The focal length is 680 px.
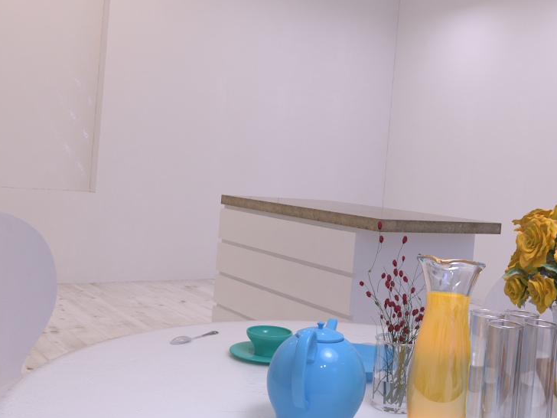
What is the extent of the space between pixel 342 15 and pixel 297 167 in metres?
1.53

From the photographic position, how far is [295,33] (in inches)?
242

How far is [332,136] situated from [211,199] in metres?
1.40

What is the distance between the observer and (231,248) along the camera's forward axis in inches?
127

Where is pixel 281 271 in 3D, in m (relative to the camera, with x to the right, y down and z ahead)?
(0.02, 0.26, 2.86)

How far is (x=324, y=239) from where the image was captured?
2.62 metres

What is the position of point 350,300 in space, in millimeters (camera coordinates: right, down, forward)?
(264, 333, 2476)

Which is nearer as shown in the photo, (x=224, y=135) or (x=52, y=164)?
(x=52, y=164)

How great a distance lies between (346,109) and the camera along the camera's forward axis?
6547mm

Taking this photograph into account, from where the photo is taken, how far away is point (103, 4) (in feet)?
17.5

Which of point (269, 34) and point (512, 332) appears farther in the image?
point (269, 34)

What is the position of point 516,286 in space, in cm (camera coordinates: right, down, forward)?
(34, 11, 95)

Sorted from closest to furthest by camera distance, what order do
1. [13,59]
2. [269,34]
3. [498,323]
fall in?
[498,323] → [13,59] → [269,34]

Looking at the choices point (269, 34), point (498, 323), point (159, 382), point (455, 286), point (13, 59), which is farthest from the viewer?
point (269, 34)

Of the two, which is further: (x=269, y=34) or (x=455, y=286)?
(x=269, y=34)

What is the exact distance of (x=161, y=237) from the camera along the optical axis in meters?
5.63

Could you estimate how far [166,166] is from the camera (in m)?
5.59

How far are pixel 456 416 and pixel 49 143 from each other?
4.87 m

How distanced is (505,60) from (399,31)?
56.0 inches

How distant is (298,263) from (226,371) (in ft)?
5.17

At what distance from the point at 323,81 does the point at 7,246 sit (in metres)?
5.01

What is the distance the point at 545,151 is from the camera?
5.31m

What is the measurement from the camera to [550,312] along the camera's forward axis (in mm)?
1576
